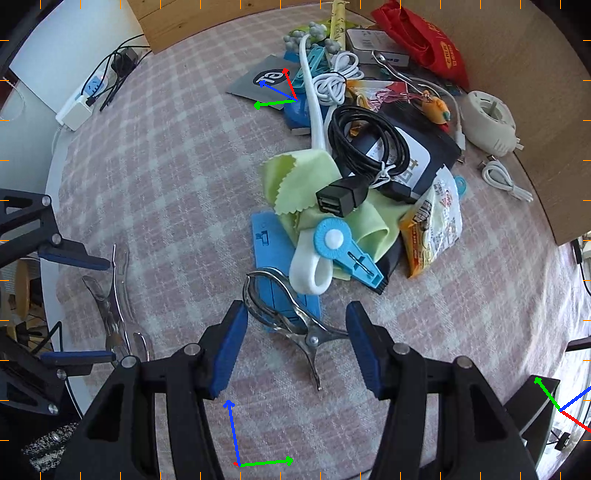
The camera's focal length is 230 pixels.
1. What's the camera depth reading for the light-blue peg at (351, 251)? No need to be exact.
0.12 m
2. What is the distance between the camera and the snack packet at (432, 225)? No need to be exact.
0.13 m
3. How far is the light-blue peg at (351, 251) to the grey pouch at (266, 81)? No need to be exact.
0.19 m
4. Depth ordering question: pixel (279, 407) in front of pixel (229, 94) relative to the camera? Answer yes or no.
yes
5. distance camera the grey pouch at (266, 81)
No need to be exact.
0.19 m
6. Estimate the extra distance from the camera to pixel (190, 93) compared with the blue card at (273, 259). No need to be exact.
0.05 m
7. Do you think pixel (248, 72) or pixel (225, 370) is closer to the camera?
pixel (225, 370)
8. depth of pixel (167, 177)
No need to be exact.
0.17 m
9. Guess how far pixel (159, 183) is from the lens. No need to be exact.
0.17 m
